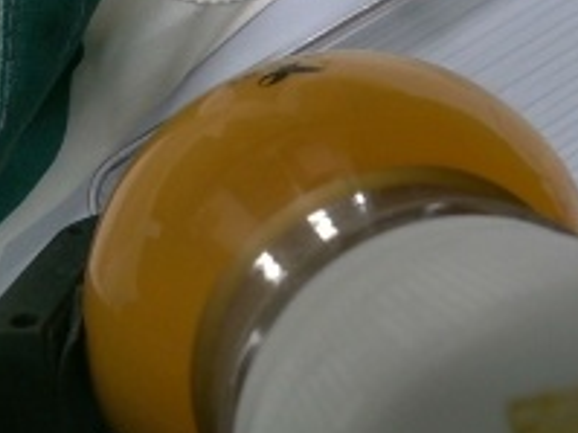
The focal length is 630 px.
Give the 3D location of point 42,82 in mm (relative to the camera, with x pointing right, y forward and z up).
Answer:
(-50, 124, 27)

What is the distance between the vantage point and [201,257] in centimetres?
7.9

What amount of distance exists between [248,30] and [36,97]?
98 millimetres

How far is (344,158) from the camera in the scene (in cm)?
7.9

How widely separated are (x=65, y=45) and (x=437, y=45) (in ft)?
0.46

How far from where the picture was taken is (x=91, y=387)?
9.3 centimetres

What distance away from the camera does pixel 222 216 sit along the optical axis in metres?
0.08

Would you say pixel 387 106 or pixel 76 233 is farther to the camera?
pixel 76 233

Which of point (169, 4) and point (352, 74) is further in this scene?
point (169, 4)

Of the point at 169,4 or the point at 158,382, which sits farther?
the point at 169,4

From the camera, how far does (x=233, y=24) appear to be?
203 millimetres

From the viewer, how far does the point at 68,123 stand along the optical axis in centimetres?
16.3

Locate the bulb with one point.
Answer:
[332, 286]

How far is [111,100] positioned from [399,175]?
110 millimetres

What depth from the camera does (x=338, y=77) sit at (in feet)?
0.28

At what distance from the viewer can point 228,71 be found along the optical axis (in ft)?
0.68

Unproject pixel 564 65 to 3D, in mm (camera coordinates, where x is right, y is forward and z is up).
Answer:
(100, 232, 55)
